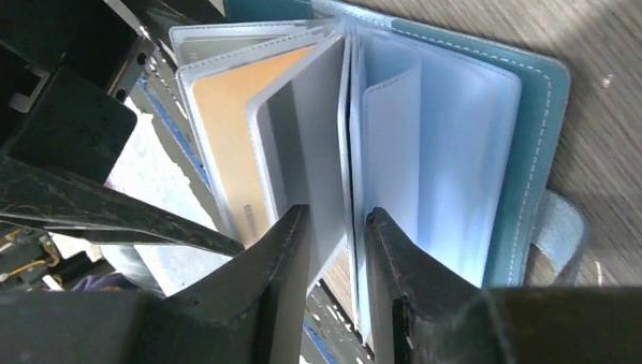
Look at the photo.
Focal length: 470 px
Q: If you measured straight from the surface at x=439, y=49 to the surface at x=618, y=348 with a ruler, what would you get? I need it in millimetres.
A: 118 millimetres.
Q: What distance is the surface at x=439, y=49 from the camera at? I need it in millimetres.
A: 137 millimetres.
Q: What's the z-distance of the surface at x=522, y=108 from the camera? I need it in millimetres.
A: 124 millimetres.
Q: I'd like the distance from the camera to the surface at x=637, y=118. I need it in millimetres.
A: 106 millimetres.
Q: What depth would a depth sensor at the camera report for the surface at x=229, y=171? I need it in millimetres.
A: 162 millimetres.
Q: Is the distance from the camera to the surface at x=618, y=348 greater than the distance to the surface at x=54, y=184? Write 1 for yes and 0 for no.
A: 0
